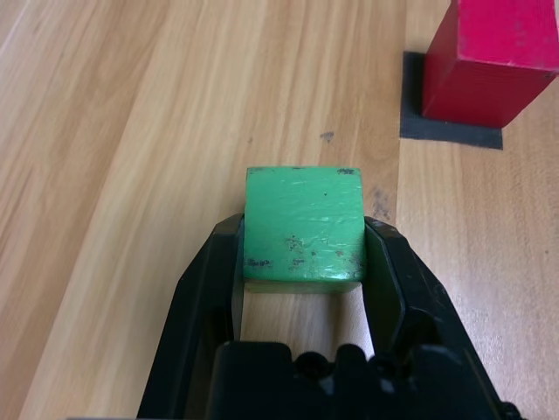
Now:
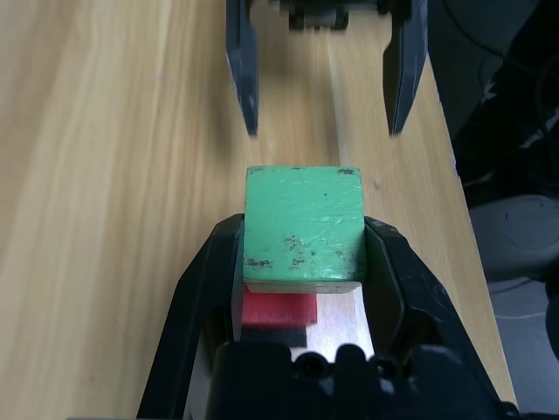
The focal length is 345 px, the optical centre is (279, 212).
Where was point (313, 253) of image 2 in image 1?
moved
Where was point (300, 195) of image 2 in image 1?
moved
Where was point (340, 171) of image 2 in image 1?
moved
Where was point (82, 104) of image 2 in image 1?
out of view
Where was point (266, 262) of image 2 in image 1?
moved
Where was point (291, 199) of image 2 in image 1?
moved
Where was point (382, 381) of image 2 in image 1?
on the gripper
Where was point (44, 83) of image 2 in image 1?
out of view
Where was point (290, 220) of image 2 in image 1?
moved
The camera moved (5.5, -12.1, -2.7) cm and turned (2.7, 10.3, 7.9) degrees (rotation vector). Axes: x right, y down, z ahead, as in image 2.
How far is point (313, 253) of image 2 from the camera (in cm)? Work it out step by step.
In image 1: it moved, so can't triangulate
Estimated depth ≈ 10.7 cm
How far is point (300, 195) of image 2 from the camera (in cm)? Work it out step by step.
In image 1: it moved, so can't triangulate
Estimated depth ≈ 11.3 cm
